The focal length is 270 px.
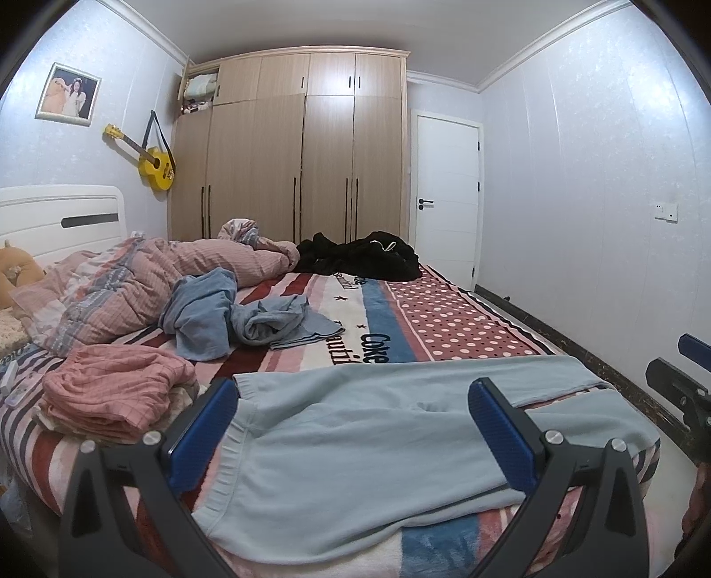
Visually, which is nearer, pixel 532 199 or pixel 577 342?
pixel 577 342

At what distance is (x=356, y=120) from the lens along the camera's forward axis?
189.5cm

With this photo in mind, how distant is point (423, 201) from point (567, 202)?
5.002ft

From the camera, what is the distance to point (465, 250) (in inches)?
112.79

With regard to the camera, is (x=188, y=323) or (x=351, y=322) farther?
(x=351, y=322)

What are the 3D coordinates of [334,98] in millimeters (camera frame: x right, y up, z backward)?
(-161, 1680, -1816)

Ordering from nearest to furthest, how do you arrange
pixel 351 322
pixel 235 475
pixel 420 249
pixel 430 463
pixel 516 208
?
1. pixel 235 475
2. pixel 430 463
3. pixel 351 322
4. pixel 516 208
5. pixel 420 249

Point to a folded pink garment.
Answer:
(115, 392)

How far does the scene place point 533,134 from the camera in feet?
5.356

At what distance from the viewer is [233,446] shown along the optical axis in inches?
10.06

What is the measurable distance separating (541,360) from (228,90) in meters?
2.767

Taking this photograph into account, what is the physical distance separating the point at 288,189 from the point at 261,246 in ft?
3.397

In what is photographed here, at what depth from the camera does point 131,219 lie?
1492 mm

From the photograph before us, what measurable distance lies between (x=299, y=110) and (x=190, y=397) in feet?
7.501

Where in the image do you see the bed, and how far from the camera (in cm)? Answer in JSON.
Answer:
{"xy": [443, 324], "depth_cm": 66.3}

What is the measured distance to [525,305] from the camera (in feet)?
6.757

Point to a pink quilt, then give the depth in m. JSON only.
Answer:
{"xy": [133, 284], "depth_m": 0.606}

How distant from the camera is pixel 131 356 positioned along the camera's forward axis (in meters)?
0.298

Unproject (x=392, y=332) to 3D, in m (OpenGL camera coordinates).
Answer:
(0.090, -0.076, -0.631)

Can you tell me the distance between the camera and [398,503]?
0.210 metres
